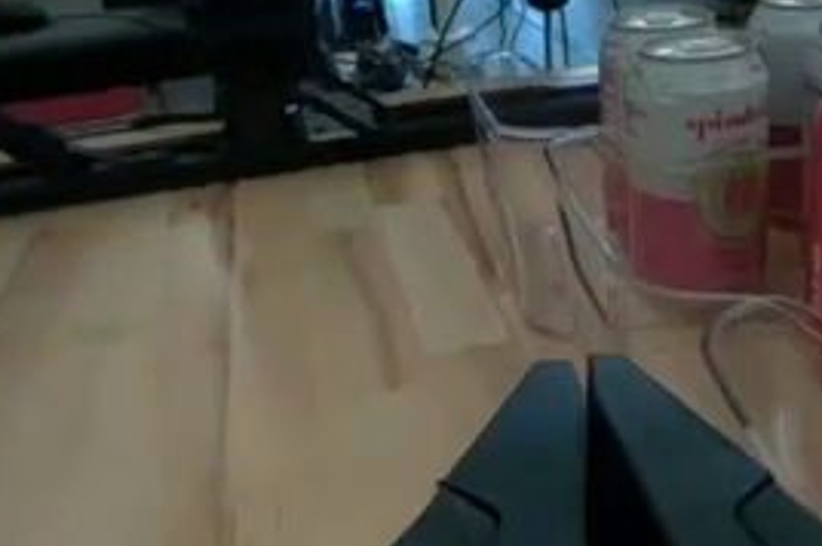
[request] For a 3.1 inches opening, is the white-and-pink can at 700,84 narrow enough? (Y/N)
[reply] Y
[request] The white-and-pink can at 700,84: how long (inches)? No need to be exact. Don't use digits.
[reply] five inches
